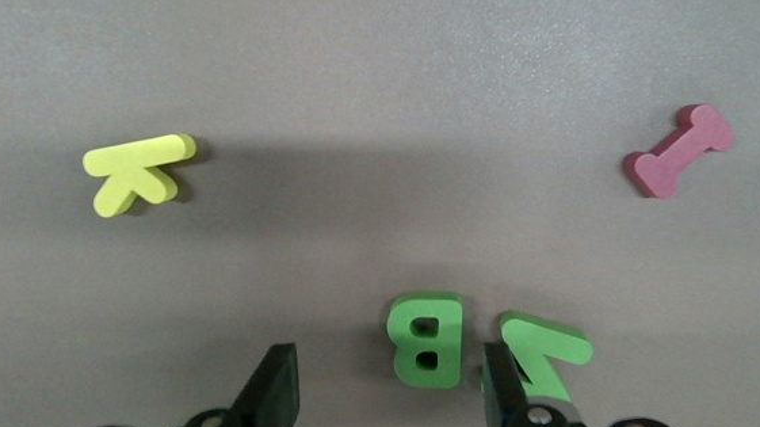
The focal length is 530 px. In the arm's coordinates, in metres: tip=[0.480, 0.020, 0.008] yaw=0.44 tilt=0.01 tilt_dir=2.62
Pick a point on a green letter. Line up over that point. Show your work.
Green letter: at (426, 319)
Going straight down, the gripper lands at: (391, 353)
Offset right in the picture ≈ 0.011 m
Offset up in the picture ≈ 0.010 m
Picture right, in the arm's axes = (cos(yaw), sin(yaw)) = (cos(0.44), sin(0.44)) = (0.905, 0.426)
Picture up, in the arm's axes = (-sin(yaw), cos(yaw)) = (-0.426, 0.905)
Move = offset right × picture right + offset up × picture up = 0.011 × (0.905, 0.426) + 0.010 × (-0.426, 0.905) = (0.006, 0.014) m
Target = tip + move = (0.480, 0.020) + (0.006, 0.014) = (0.486, 0.034) m
Distance to move = √(0.006² + 0.014²) = 0.015 m
Lined up before moving (within 0.02 m)? 0.015 < 0.02, so yes
